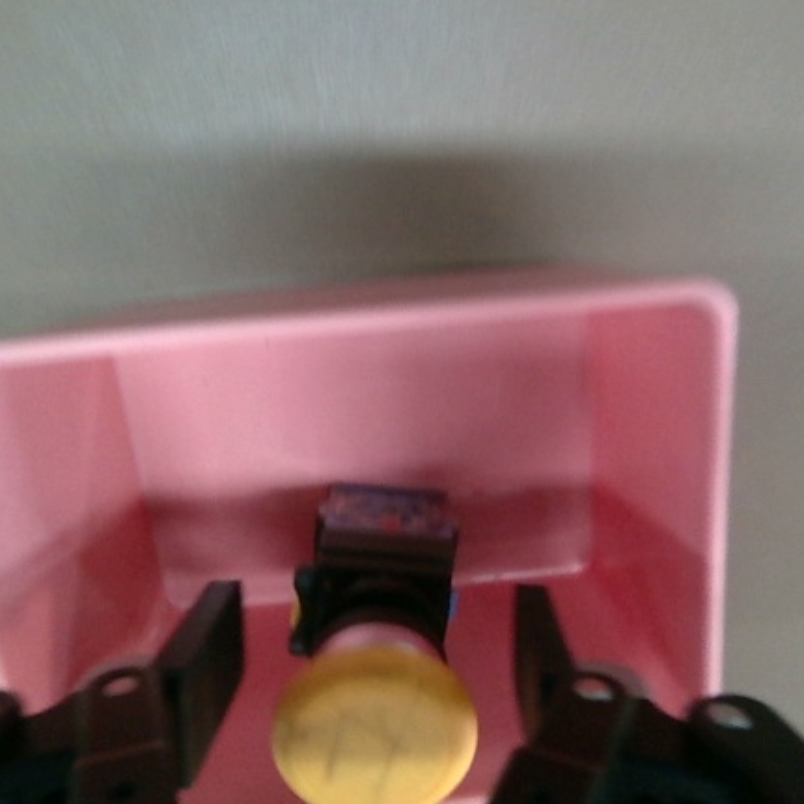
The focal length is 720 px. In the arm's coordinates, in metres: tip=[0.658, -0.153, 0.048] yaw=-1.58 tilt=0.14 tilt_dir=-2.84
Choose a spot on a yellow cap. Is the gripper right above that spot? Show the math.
Yellow cap: at (377, 728)
Where the gripper would land: (382, 621)
Error right in the image ≈ 0.000 m
Error up in the image ≈ 0.000 m
Image right, in the arm's axes = (cos(yaw), sin(yaw)) = (cos(-1.58), sin(-1.58)) = (-0.009, -1.000)
Image up, in the arm's axes = (-sin(yaw), cos(yaw)) = (1.000, -0.009)
Move = error right × image right + error up × image up = 0.000 × (-0.009, -1.000) + 0.000 × (1.000, -0.009) = (0.000, 0.000) m
Target = tip + move = (0.658, -0.153) + (0.000, 0.000) = (0.658, -0.153) m
Length of the move = √(0.000² + 0.000²) = 0.000 m
Lined up (within 0.02 m)? 0.000 < 0.02, so yes
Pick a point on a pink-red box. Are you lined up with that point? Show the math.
Pink-red box: at (124, 463)
Where the gripper would land: (382, 621)
Error right in the image ≈ -0.068 m
Error up in the image ≈ 0.025 m
Image right, in the arm's axes = (cos(yaw), sin(yaw)) = (cos(-1.58), sin(-1.58)) = (-0.009, -1.000)
Image up, in the arm's axes = (-sin(yaw), cos(yaw)) = (1.000, -0.009)
Move = error right × image right + error up × image up = -0.068 × (-0.009, -1.000) + 0.025 × (1.000, -0.009) = (0.026, 0.068) m
Target = tip + move = (0.658, -0.153) + (0.026, 0.068) = (0.684, -0.085) m
Length of the move = √(0.026² + 0.068²) = 0.073 m
Lined up (within 0.02 m)? 0.073 ≥ 0.02, so no
